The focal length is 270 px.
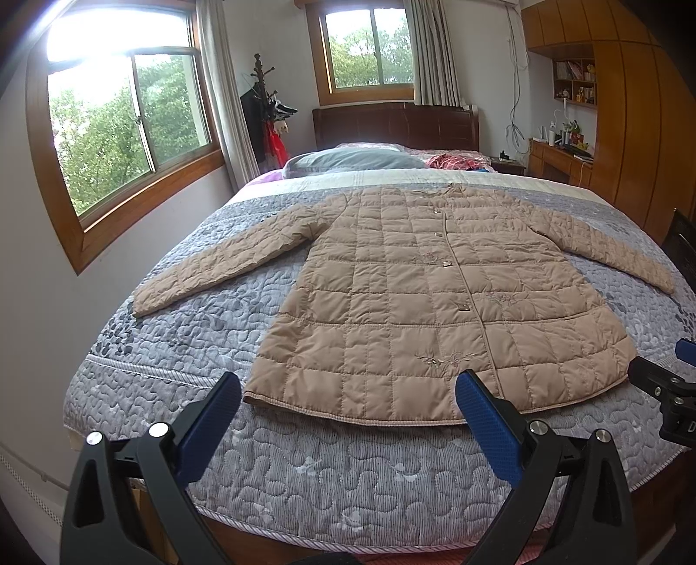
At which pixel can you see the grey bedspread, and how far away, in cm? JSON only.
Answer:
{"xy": [183, 330], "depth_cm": 36.5}

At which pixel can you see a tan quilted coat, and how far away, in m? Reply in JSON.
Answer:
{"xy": [418, 304], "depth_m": 0.330}

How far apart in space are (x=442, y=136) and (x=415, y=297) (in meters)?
2.720

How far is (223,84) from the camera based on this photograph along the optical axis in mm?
1369

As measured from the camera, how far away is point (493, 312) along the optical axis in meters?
0.303

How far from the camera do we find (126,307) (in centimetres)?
43.7

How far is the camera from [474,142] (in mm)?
2251

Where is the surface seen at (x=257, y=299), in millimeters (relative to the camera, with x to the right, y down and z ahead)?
(-140, 4, 400)

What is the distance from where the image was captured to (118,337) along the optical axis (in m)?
0.369

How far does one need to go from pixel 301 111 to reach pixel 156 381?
117.83 inches

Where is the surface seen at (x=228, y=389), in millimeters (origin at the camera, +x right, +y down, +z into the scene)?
(-48, 38, 96)

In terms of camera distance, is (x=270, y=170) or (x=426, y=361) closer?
(x=426, y=361)

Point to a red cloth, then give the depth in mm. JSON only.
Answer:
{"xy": [457, 162], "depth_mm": 1552}

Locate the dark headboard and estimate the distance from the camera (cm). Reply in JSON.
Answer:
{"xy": [392, 126], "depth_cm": 234.1}

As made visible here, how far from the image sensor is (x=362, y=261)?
1.341 ft

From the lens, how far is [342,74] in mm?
2162

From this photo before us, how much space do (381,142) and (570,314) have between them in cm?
273.4

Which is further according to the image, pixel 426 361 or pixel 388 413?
pixel 426 361

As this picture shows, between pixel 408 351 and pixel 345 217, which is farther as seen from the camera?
pixel 345 217

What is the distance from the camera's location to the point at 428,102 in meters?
2.091

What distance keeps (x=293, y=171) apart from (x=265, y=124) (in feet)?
4.451
